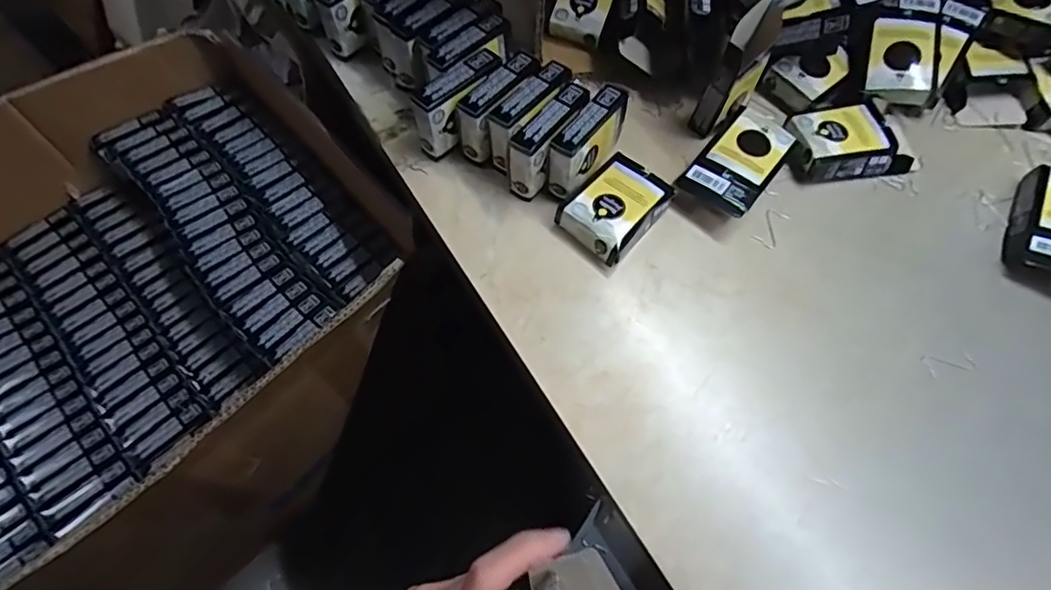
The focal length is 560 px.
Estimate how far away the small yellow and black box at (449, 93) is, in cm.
41.7
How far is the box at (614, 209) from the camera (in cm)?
40.6
